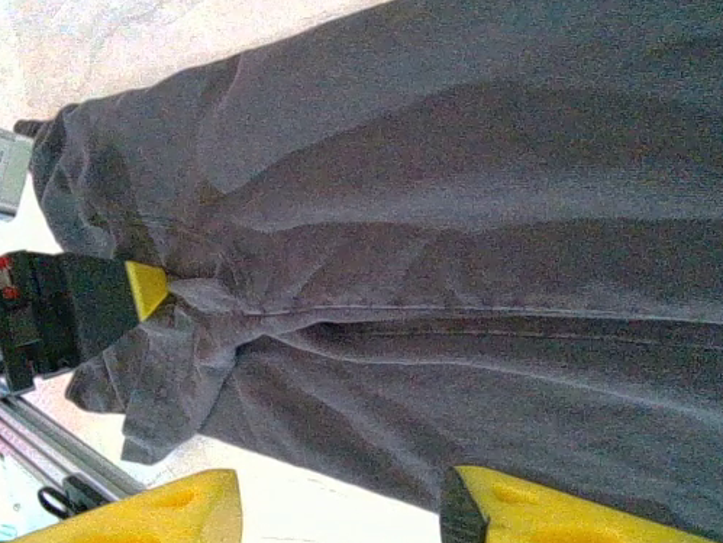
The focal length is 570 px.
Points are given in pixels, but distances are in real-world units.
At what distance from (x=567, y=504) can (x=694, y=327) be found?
0.136 metres

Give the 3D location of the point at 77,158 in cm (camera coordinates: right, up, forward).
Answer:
(-20.9, 8.3, 40.9)

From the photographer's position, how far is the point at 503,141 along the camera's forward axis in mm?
213

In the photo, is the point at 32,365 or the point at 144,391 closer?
the point at 32,365

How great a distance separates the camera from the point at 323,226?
275 mm

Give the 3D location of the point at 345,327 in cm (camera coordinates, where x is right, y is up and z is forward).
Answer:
(-0.8, -2.7, 27.5)

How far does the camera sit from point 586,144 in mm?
196

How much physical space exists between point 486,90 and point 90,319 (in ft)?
0.731

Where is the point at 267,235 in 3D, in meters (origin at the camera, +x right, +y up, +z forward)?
(-0.050, 0.019, 0.302)

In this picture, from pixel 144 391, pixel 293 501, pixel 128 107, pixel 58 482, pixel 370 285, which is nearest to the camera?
pixel 370 285

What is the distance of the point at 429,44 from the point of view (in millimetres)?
224

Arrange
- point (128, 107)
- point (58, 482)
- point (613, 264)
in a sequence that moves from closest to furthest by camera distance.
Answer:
point (613, 264) → point (128, 107) → point (58, 482)

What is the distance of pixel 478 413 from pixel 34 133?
416mm

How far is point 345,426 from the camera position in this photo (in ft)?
0.953

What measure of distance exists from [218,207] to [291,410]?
0.123 m

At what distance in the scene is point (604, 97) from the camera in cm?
18.9

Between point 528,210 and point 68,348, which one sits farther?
point 68,348

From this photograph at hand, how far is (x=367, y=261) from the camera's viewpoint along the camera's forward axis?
26.3cm

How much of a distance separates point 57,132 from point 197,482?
0.417m

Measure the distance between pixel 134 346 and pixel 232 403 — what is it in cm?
9.9

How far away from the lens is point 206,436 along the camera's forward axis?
37.8 cm

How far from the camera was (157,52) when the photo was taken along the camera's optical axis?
0.333 m

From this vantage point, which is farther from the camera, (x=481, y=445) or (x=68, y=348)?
(x=68, y=348)
